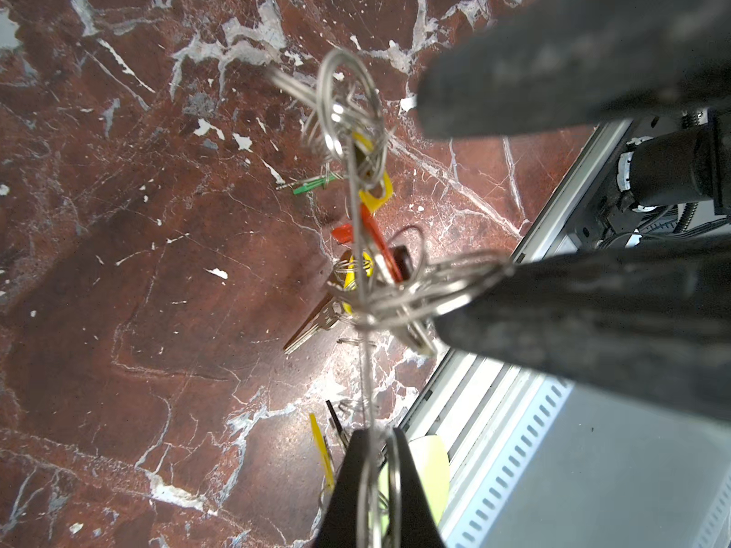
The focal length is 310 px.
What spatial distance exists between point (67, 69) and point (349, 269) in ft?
0.642

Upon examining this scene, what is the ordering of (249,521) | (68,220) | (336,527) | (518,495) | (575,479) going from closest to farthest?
(336,527), (68,220), (249,521), (518,495), (575,479)

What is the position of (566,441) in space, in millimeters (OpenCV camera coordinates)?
(209, 163, 311)

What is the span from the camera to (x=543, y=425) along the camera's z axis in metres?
0.301

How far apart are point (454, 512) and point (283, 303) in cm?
23.6

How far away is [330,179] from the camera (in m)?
0.227

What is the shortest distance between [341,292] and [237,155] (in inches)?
4.42

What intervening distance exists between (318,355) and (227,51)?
0.664 ft

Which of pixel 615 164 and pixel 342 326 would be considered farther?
pixel 615 164

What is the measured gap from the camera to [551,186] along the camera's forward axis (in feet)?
0.947

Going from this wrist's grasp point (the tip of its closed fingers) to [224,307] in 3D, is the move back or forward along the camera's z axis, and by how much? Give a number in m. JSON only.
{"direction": "forward", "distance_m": 0.119}

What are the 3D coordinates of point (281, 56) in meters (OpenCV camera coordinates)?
(-0.057, -0.139, 0.213)

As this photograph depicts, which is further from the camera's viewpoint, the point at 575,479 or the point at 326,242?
the point at 575,479

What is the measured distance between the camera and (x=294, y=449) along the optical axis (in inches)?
9.16

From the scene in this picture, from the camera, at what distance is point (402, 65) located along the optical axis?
0.238 meters

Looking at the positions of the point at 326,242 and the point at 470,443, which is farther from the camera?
the point at 470,443

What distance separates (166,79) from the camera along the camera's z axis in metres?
0.195

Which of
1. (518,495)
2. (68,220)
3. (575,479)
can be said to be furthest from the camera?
(575,479)

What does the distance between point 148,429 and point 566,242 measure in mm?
372

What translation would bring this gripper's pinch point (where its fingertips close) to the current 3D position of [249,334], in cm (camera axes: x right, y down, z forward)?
(-8.4, -1.1, 12.4)

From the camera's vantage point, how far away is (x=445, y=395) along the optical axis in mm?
271

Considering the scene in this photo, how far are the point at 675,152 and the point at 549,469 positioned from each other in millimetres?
304

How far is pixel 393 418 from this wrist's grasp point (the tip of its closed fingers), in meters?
0.173

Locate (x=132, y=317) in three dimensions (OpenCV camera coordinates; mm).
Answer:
(-144, 25, 198)

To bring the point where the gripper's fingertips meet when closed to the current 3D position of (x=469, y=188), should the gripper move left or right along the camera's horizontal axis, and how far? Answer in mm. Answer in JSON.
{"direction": "right", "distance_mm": 87}

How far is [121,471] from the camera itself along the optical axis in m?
0.202

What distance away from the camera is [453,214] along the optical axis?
0.850 feet
